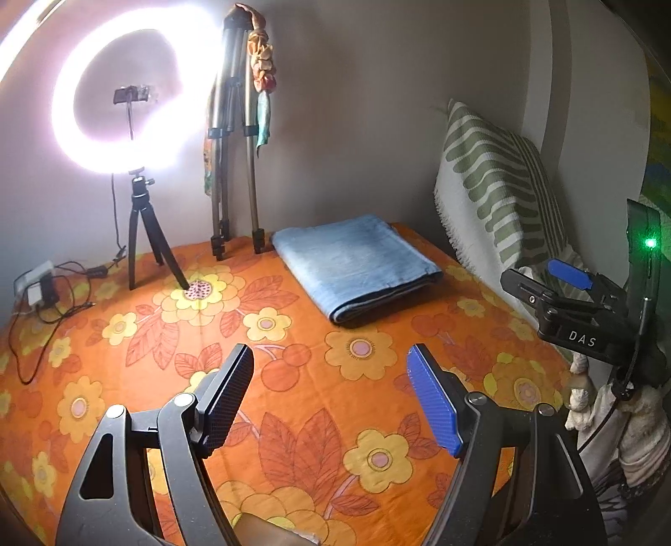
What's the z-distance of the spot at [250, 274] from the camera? ~45.5 cm
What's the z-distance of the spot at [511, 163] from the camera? ~55.8 cm
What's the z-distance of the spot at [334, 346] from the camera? ~34.4 cm
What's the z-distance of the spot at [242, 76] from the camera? ~32.2 cm
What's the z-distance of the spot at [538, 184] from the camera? ~63.6 cm
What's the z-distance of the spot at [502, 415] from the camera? ~6.1 cm
